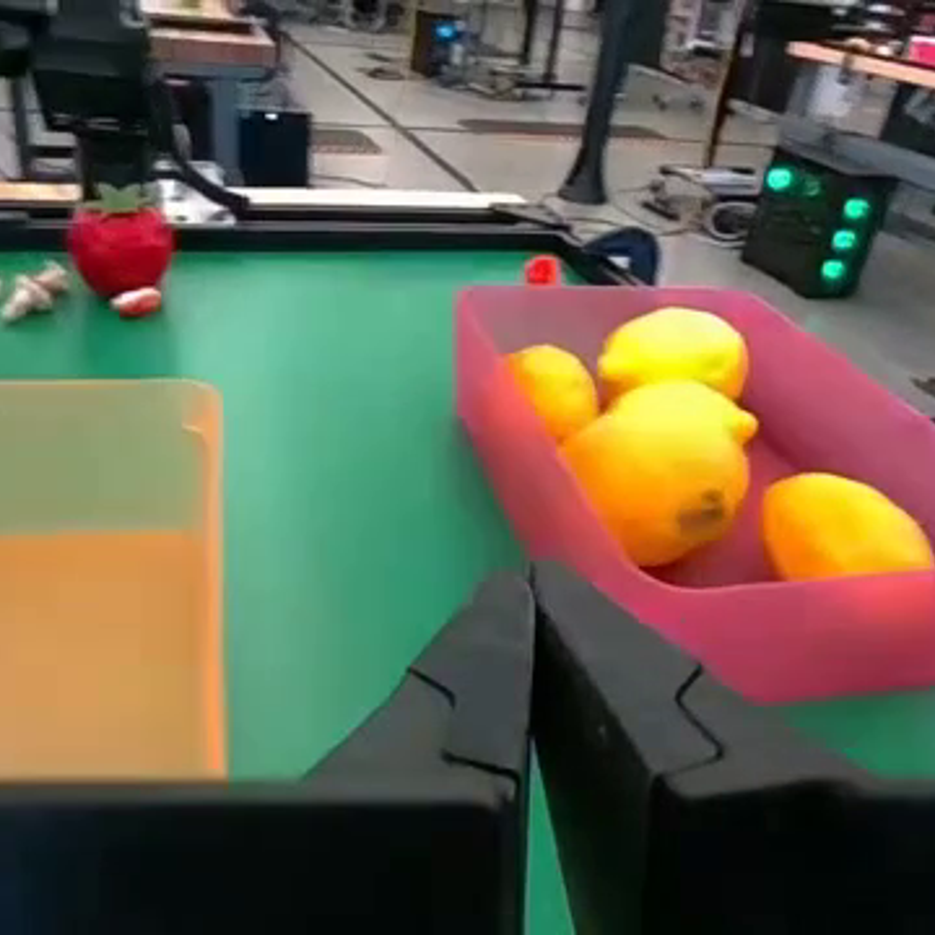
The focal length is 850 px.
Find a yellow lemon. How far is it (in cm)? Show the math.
Position in the image: (837, 531)
Edge pixels: (762, 530), (912, 517)
Apparent span = √((912 - 762)² + (530 - 517)²) = 151 px
Real span ≈ 5.7 cm
Distance = focal length · real span / apparent span = 850 · 5.7 / 151 = 32.1 cm
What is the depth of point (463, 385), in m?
0.46
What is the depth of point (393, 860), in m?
0.04
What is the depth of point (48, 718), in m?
0.27
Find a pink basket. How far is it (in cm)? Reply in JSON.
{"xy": [798, 640], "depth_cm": 28.9}
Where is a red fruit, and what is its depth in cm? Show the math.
Position in the image: (123, 242)
Edge pixels: (82, 274), (156, 213)
Apparent span = √((156 - 82)² + (274 - 213)²) = 96 px
Real span ≈ 6.1 cm
Distance = focal length · real span / apparent span = 850 · 6.1 / 96 = 54.0 cm
